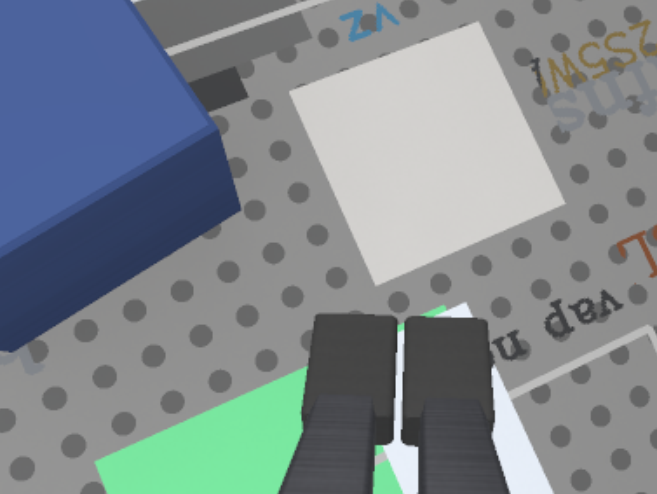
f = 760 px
sensor-to-cube at (9,117) distance: 0.097 m.
depth at point (236,170): 0.144 m.
point (424,75) observed depth: 0.149 m.
distance camera to point (363,482): 0.080 m.
point (474,203) depth estimate: 0.145 m.
true distance point (600,278) to point (363,482): 0.082 m.
